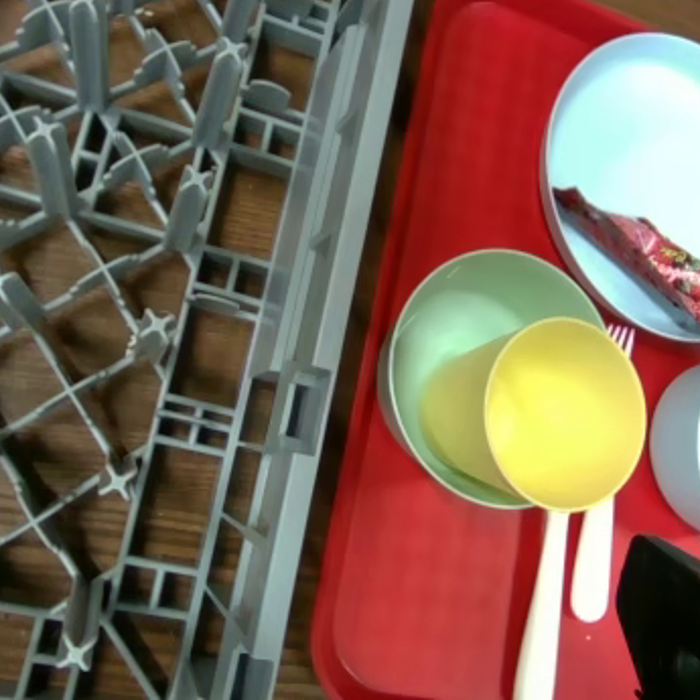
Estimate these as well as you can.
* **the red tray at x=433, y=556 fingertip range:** 26 centimetres
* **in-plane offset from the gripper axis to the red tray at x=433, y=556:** right by 6 centimetres, then down by 17 centimetres
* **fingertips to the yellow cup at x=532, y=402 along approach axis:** 20 centimetres
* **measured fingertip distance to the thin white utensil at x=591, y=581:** 31 centimetres
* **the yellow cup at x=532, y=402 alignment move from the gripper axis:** right by 11 centimetres, then down by 10 centimetres
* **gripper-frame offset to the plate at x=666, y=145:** right by 22 centimetres, then up by 0 centimetres, then forward by 34 centimetres
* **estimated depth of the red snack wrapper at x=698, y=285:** 37 centimetres
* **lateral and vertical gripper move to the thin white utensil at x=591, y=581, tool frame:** right by 15 centimetres, then down by 20 centimetres
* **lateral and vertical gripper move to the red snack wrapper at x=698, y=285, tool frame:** right by 23 centimetres, then down by 7 centimetres
